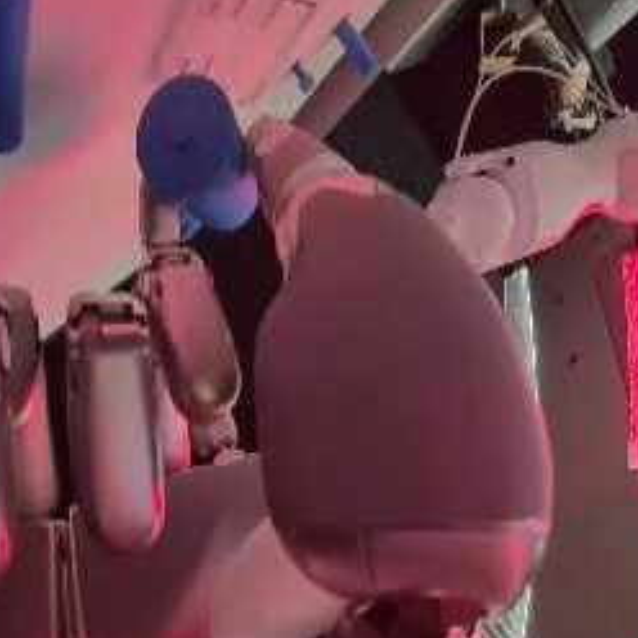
Pixel [487, 232] — depth (cm)? Just the number.
Answer:
36.1
Figure out the depth difference between pixel [214, 19] and the closer pixel [104, 32]
Report lengths in cm. Just the number.
Answer:
2.8
Is the camera more than 6 cm away from pixel [78, 42]? Yes or no?
Answer:
Yes.
Check whether pixel [227, 70] lies at a greater depth than pixel [546, 155]. Yes or no?
Answer:
No.
Pixel [96, 250] is how far from the camera (cm)? Just the number.
Answer:
22.7
how far pixel [104, 32] from pixel [214, 19]
Report lengths in cm. Just the number.
Answer:
4.6
Using depth, how far is pixel [96, 250] from pixel [227, 70] (cm)? Just the number.
Answer:
16.0
what is distance between pixel [78, 42] and pixel [487, 232]
Report lengths in cm. Just the number.
Answer:
38.8
